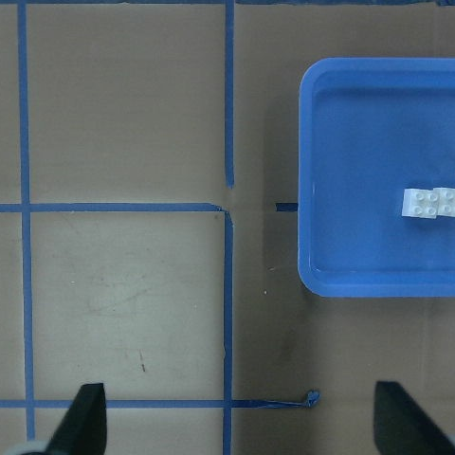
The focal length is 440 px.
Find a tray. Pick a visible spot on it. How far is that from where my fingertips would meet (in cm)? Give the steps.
Where the fingertips would meet: at (242, 386), depth: about 16.0 cm
Tray: at (357, 132), depth: about 51.4 cm
Ahead = object depth - fingertip depth = 51.4 - 16.0 = 35.4 cm
Right of the fingertips: about 16.2 cm
Down from the fingertips: about -17.1 cm
Total distance = sqrt(ahead^2 + right^2 + down^2) = sqrt(35.4^2 + 16.2^2 + (-17.1)^2) = 42.5 cm
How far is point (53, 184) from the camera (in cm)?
51.6
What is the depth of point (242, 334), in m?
0.528
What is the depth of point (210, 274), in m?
0.523
